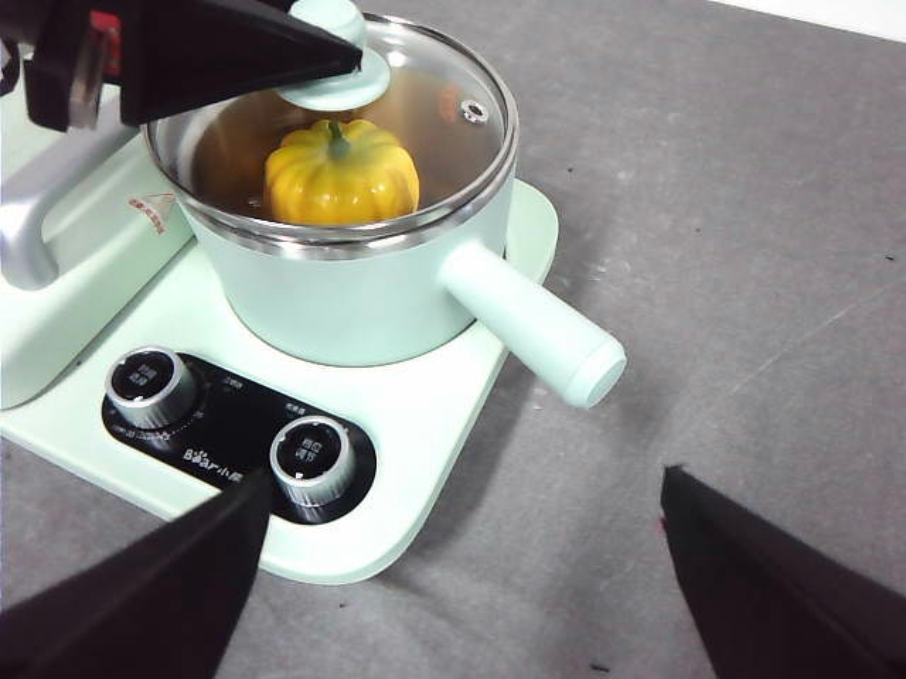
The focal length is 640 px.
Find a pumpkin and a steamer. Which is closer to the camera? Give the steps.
Pumpkin: pixel (343, 177), depth ≈ 31.8 cm
Steamer: pixel (354, 297), depth ≈ 26.8 cm
Compare the depths: 26.8 < 31.8
Closer: steamer
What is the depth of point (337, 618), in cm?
30.0
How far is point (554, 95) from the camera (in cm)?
54.2
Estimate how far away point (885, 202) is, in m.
0.468
